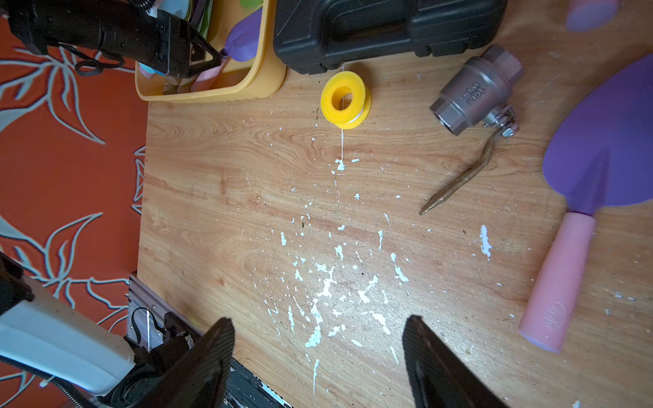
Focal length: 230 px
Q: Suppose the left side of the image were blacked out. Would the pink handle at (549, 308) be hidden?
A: no
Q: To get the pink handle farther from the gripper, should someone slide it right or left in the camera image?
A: right
